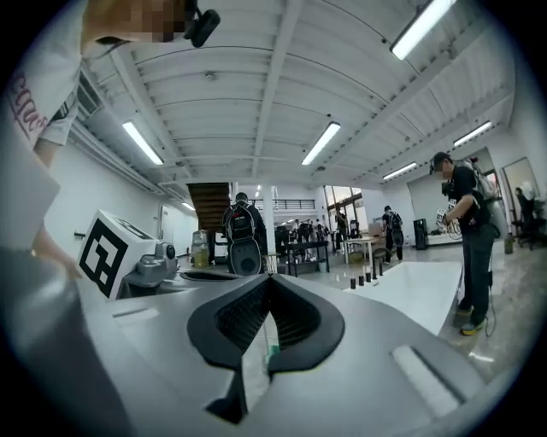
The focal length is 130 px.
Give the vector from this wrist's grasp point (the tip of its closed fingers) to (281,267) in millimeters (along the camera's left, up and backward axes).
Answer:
(-207, -1214, -2974)

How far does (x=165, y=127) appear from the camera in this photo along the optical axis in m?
1.42

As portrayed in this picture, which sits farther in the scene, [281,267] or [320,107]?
[281,267]

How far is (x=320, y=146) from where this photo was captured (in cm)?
193.8

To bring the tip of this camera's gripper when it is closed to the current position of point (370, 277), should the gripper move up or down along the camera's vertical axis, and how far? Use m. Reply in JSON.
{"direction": "down", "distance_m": 0.454}

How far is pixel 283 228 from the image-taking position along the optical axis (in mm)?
4074

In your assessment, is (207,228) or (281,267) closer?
(281,267)

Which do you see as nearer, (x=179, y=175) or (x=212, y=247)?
(x=179, y=175)

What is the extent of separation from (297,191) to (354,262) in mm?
3443

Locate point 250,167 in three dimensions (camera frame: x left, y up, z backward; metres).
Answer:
(0.568, 1.229, -3.088)

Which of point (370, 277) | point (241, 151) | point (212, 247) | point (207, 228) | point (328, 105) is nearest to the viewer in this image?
point (370, 277)

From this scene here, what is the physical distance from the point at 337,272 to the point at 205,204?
4.21 meters

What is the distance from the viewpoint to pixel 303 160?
236.5cm

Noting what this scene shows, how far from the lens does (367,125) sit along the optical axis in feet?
5.47

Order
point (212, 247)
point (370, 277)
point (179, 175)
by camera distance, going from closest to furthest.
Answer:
point (370, 277)
point (179, 175)
point (212, 247)

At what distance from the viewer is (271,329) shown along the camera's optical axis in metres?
1.12

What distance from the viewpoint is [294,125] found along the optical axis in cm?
183.5

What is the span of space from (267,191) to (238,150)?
49.60 inches

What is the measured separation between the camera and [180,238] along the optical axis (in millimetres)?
4699

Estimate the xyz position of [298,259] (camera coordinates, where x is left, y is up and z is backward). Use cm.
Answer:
(-61.2, -103.2, -302.8)

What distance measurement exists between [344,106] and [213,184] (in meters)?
3.57

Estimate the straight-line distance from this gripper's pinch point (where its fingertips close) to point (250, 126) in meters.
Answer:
2.31

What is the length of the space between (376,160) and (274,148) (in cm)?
271.8

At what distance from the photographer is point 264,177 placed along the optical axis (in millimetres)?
3324

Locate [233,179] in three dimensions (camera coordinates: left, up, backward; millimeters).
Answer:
(1015, 949, -3150)

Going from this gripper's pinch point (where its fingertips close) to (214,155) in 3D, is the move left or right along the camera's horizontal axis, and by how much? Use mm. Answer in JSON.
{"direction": "left", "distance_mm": 1093}

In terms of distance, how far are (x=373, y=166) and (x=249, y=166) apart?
3443 mm
